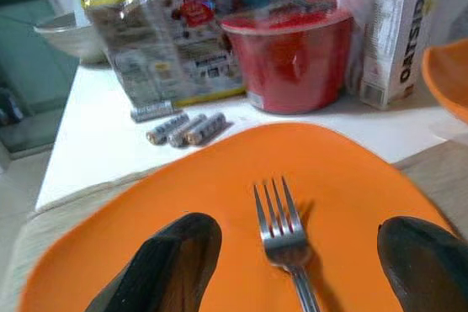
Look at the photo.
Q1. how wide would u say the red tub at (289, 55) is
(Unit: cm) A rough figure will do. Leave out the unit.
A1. 10

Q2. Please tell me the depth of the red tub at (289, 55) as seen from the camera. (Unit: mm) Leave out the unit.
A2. 288

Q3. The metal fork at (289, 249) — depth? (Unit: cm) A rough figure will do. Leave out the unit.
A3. 19

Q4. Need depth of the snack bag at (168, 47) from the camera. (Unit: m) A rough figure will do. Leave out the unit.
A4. 0.33

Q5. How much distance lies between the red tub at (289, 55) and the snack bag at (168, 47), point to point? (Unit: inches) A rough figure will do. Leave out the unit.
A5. 5

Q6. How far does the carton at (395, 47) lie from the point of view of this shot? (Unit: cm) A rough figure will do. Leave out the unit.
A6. 27

